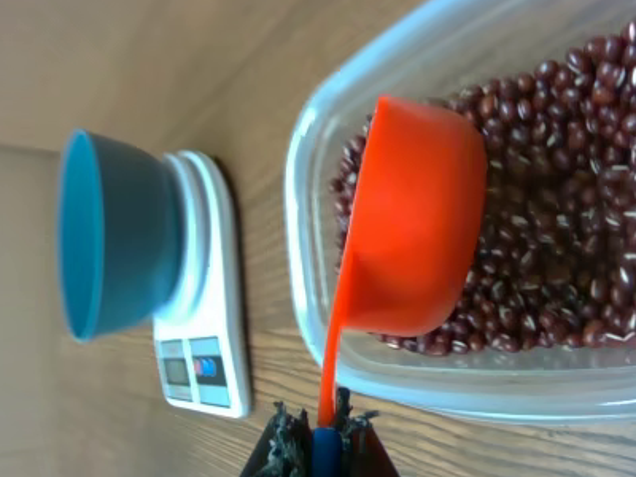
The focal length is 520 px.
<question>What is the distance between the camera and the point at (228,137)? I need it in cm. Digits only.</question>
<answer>43.3</answer>
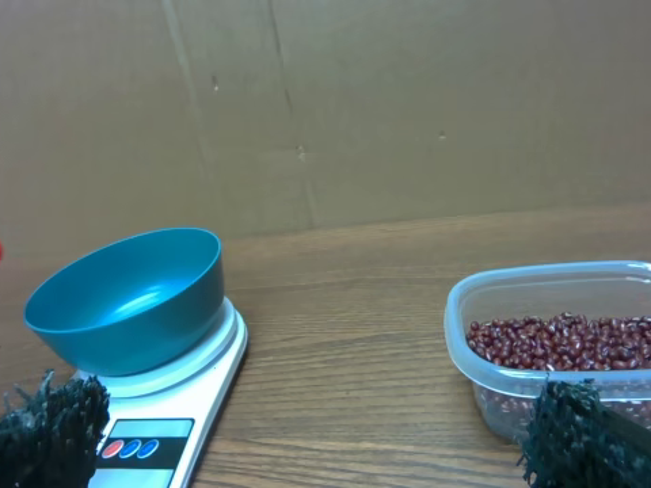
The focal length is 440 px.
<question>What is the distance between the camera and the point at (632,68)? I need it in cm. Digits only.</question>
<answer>49.5</answer>
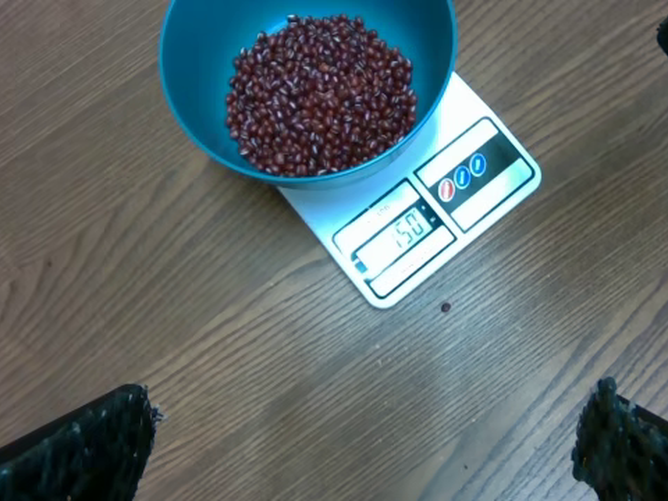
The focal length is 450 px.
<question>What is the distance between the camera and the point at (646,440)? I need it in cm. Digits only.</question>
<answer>7.1</answer>
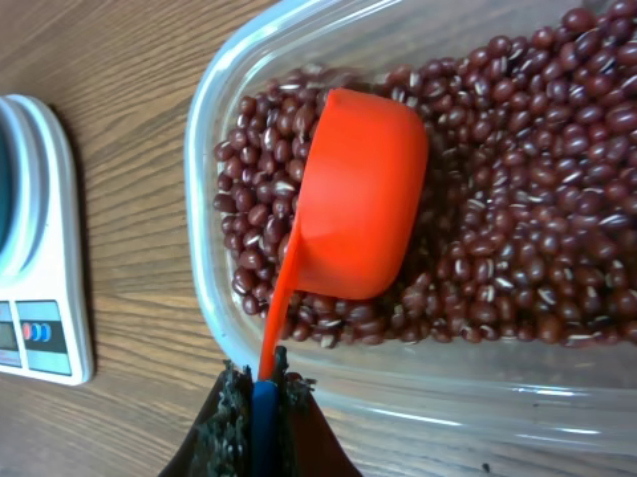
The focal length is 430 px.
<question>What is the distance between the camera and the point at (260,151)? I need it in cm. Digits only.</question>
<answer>14.1</answer>
